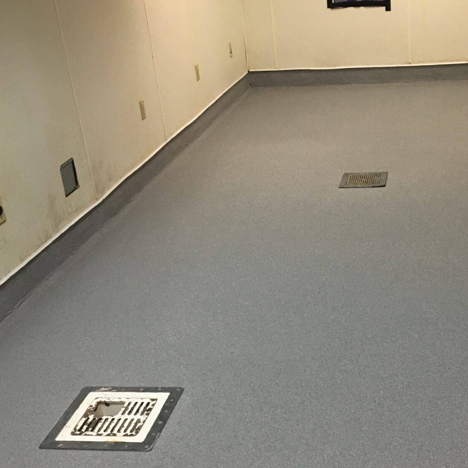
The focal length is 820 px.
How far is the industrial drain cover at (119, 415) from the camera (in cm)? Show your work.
Edges: (39, 445), (182, 389)
Real size ≈ 52.9 cm
Size in the image = √((182 − 39)² + (445 − 389)²) = 154 px
Depth = focal length × real size ÷ size in the image = 820 × 52.9 ÷ 154 = 281.7 cm
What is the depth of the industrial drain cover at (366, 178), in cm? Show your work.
Edges: (340, 180), (387, 178)
Real size ≈ 28.4 cm
Size in the image = √((387 − 340)² + (180 − 178)²) = 47 px
Depth = focal length × real size ÷ size in the image = 820 × 28.4 ÷ 47 = 495.5 cm
